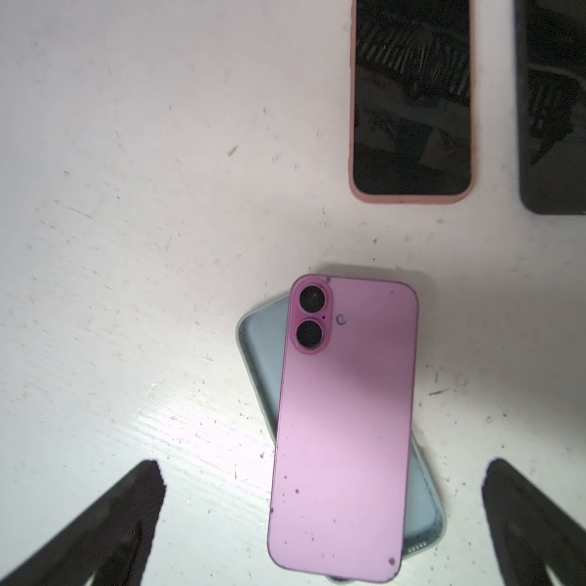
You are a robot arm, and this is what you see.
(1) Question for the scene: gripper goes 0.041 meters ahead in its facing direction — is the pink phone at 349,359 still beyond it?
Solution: yes
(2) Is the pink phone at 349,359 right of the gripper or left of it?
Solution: right
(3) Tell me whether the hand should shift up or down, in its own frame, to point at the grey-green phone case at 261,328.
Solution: down
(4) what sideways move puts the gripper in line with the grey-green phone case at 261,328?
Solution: left by 0.036 meters
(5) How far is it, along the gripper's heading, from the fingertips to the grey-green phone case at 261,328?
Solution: 0.108 meters
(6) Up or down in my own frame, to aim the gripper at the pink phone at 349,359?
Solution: down
